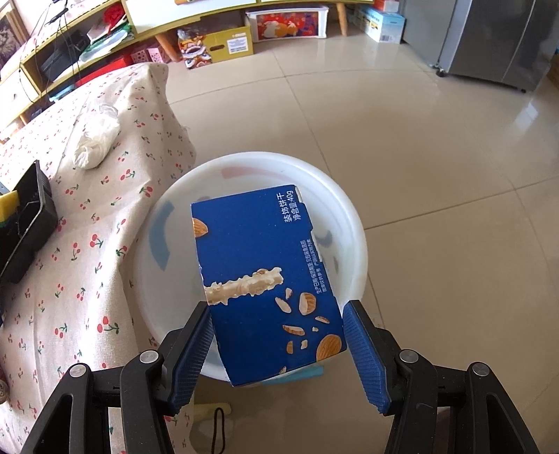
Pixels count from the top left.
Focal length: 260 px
Query: i wonder if the blue biscuit box at 266,276 is wider than 4 cm
Return a boolean.
Result: true
Query: How far away from the viewer does the white bin at 353,224 sit in cm? A rough figure will do. Digits only.
Result: 18
